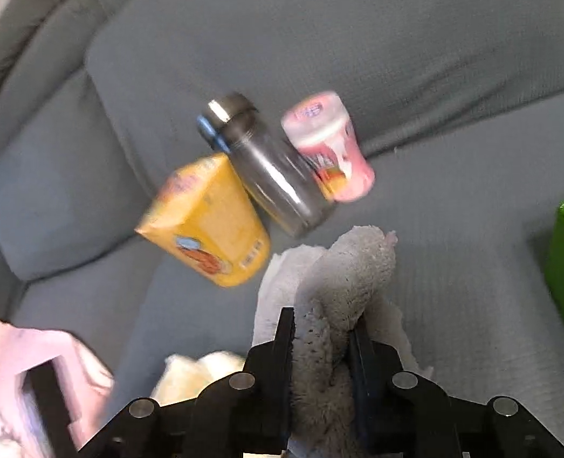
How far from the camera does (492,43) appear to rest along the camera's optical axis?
0.854ft

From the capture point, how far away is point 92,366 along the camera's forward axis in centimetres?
39.1

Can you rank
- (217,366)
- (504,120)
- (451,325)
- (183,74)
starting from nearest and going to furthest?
(451,325), (217,366), (504,120), (183,74)

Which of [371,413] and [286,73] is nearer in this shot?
[371,413]

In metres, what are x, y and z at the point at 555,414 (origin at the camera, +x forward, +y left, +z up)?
(0.125, -0.159, -0.113)

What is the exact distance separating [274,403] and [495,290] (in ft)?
0.669

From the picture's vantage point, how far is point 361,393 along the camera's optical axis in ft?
0.241

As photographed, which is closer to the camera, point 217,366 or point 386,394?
point 386,394

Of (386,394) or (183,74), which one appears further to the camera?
(183,74)

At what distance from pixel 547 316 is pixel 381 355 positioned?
0.172 meters

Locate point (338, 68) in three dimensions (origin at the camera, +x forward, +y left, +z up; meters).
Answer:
(0.315, -0.055, 0.168)

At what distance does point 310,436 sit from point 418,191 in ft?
0.925

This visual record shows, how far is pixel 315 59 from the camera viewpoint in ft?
1.040

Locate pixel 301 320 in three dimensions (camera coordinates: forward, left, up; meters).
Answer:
(0.103, -0.006, -0.029)

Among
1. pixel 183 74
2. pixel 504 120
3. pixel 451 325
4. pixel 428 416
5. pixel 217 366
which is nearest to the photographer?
pixel 428 416

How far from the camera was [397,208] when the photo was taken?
0.311 meters

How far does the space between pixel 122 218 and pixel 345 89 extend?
42.4 centimetres

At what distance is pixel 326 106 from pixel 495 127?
7.70 inches

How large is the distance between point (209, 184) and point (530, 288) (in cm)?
28.7

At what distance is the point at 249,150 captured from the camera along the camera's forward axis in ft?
1.133

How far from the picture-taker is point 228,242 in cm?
33.0

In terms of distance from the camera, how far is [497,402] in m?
0.058

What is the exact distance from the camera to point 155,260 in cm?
50.7
